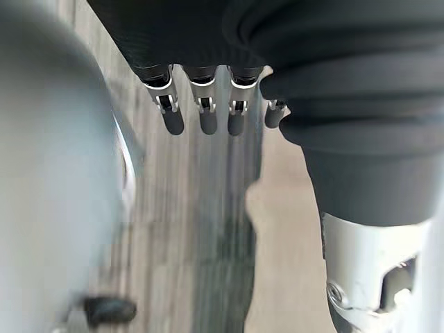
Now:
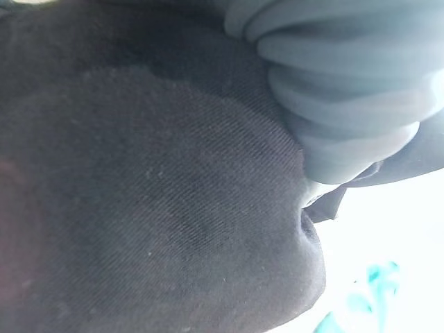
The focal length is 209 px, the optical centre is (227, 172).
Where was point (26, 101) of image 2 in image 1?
out of view
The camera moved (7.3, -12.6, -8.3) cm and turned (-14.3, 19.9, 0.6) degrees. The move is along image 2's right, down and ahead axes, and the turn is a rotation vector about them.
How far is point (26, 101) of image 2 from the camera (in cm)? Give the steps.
In image 1: out of view, so can't triangulate
Depth by eye ≈ 5.8 cm
